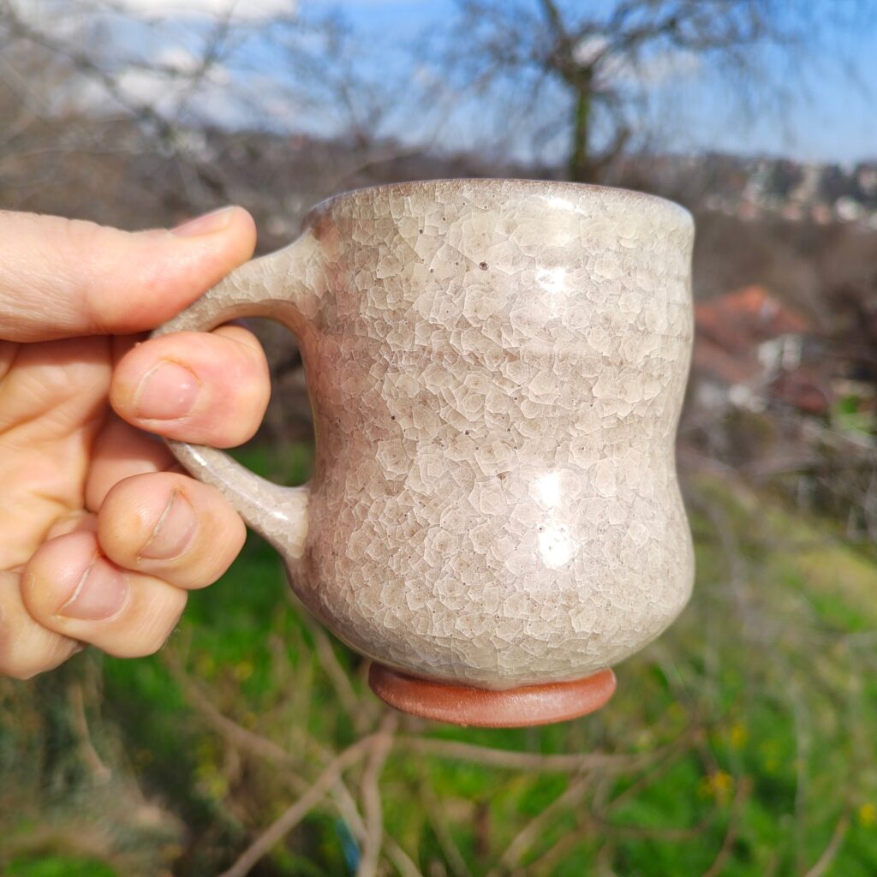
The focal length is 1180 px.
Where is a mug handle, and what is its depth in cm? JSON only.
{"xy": [295, 311], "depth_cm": 25.0}
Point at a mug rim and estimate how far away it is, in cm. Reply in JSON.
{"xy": [507, 181], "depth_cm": 22.6}
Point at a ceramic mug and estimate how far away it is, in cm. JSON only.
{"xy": [478, 434], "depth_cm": 23.2}
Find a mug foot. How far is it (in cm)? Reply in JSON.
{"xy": [491, 701], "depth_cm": 24.7}
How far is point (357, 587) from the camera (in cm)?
23.8
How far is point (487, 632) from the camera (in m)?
0.229
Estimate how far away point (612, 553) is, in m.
0.235
